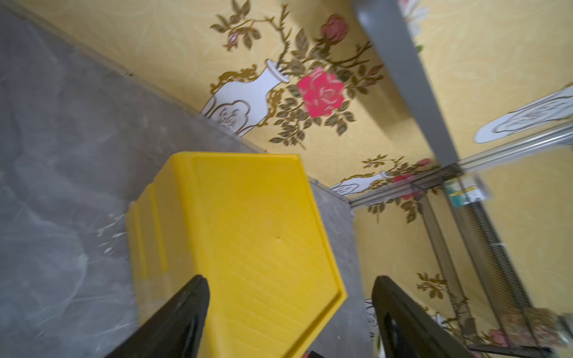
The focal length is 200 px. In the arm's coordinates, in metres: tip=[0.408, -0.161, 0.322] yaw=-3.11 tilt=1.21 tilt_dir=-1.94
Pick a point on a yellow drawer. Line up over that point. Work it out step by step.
Yellow drawer: at (223, 219)
Spot straight below the gripper: (127, 303)
Error right in the image ≈ 0.009 m
Error up in the image ≈ 0.058 m
Image right, in the arm's axes = (cos(yaw), sin(yaw)) = (cos(-3.11), sin(-3.11)) = (-1.000, -0.032)
Image up, in the arm's axes = (-sin(yaw), cos(yaw)) = (0.032, -1.000)
Move = error right × image right + error up × image up = 0.009 × (-1.000, -0.032) + 0.058 × (0.032, -1.000) = (-0.007, -0.058) m
Target = tip + move = (0.408, -0.161) + (-0.007, -0.058) = (0.401, -0.219) m
Distance to move = √((-0.007)² + (-0.058)²) = 0.058 m
Already lined up (within 0.02 m)? 0.058 ≥ 0.02, so no
